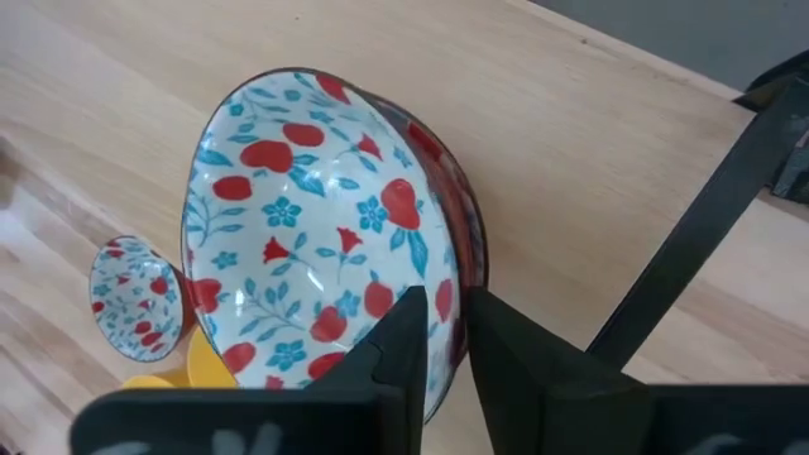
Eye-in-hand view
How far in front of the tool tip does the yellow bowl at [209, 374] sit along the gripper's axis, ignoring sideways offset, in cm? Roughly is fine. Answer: about 22 cm
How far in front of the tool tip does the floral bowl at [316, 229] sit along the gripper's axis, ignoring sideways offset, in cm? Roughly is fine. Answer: about 6 cm
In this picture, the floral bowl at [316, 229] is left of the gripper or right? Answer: left
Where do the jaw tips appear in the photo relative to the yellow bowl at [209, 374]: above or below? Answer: above
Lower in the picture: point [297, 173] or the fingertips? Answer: the fingertips
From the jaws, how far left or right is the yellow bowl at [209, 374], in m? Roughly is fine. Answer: left: 0.20 m
